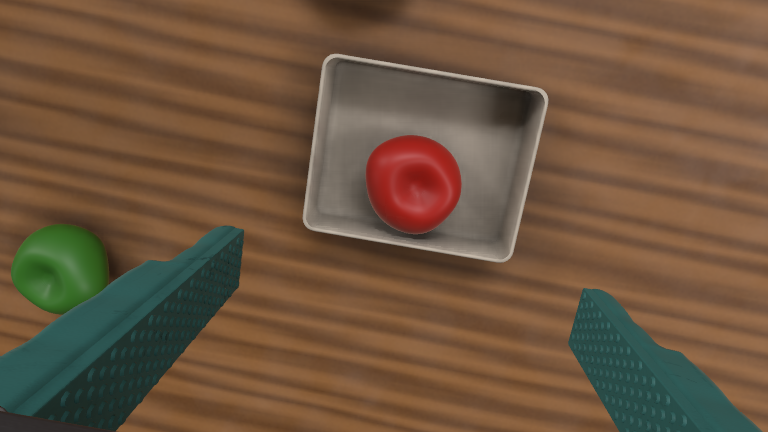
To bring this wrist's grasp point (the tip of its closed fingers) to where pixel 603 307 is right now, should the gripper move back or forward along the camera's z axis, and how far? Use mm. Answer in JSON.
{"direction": "back", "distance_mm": 22}

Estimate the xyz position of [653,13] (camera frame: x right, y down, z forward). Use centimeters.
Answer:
(20.2, -15.1, 40.3)

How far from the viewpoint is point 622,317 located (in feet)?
0.58

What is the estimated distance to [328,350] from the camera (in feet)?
1.59

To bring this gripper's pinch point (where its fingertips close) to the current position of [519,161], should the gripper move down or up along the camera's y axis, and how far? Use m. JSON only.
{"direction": "up", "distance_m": 0.070}

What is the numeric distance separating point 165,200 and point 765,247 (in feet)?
1.64

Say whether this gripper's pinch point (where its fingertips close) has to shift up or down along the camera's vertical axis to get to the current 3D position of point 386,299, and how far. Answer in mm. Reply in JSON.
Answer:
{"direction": "down", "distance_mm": 46}

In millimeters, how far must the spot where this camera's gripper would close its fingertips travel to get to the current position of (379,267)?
257

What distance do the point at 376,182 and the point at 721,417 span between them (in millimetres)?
285

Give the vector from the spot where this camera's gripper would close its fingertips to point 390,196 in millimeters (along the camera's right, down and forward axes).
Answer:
(-4, -41, 182)

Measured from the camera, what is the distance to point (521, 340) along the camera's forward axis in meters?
0.47

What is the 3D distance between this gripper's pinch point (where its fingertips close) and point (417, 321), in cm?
27.5

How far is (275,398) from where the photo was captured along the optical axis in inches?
19.65

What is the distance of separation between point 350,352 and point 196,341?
0.14 m

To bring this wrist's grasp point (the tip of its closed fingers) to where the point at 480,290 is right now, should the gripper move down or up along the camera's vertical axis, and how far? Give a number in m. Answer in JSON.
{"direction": "down", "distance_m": 0.037}

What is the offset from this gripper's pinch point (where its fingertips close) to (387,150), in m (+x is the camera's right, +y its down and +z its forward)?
(-0.007, -0.074, 0.178)

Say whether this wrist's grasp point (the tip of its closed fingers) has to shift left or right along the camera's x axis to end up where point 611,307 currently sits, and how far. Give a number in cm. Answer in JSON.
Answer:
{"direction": "right", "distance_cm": 6.9}

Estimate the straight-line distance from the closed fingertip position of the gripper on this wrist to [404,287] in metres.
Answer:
0.26

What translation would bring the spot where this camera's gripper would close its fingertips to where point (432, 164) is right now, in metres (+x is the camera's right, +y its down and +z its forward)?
(0.026, -0.064, 0.178)

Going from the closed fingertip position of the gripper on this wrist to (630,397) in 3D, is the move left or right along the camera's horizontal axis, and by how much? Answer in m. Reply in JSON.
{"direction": "right", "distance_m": 0.061}
